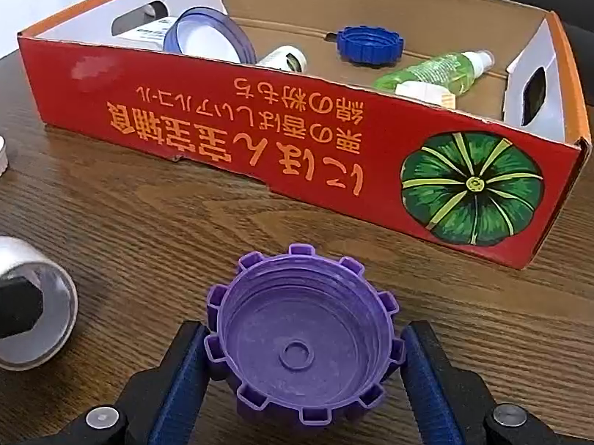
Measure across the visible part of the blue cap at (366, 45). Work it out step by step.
Real size: about 5.2 cm
Edges: (336, 43), (403, 49)
Size in the image = sqrt((403 - 336)^2 + (49 - 43)^2) = 67 px
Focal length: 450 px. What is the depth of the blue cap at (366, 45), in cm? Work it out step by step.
Distance from the camera = focal length * real size / size in the image = 450 * 5.2 / 67 = 34.9 cm
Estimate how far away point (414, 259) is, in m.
0.195
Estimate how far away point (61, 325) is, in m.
0.150
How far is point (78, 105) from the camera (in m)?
0.248
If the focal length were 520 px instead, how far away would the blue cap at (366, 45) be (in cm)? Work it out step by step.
Distance from the camera = focal length * real size / size in the image = 520 * 5.2 / 67 = 40.4 cm
